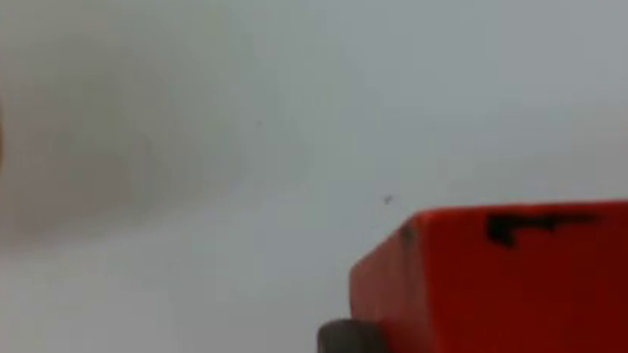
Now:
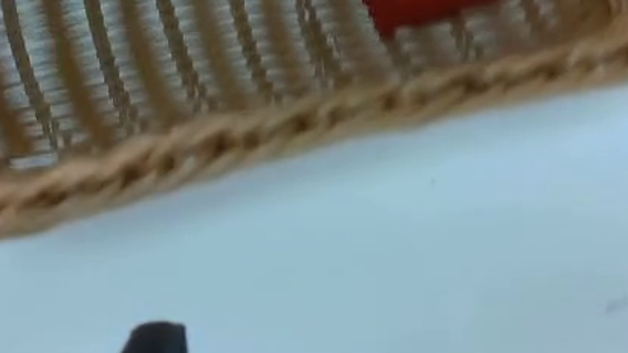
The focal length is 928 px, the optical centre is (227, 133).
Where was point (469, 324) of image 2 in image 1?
out of view
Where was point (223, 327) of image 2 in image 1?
out of view
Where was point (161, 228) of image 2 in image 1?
out of view
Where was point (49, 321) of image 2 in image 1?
out of view
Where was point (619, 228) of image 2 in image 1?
out of view
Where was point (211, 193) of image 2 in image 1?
out of view
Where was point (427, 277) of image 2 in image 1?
out of view
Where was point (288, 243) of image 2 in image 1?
out of view
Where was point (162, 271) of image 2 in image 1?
out of view
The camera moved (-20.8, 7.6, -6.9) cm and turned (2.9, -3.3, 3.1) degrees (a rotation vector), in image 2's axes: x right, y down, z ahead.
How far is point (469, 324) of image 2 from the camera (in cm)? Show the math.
Same point in image 1: out of view, so can't triangulate
Depth: about 43.1 cm
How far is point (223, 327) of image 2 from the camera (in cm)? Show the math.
Same point in image 1: out of view, so can't triangulate
Depth: about 42.7 cm
